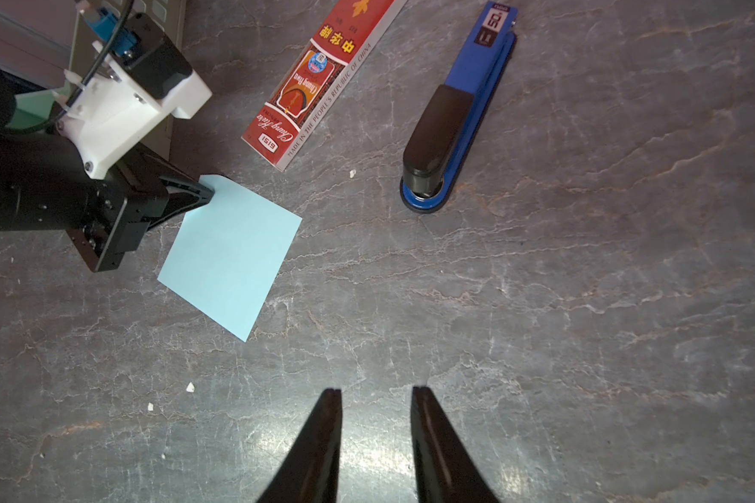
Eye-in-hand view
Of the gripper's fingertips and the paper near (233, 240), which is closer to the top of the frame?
the paper near (233, 240)
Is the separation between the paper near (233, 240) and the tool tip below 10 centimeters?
no
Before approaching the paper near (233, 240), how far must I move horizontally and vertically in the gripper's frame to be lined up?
left by 13.7 centimeters; down by 3.7 centimeters
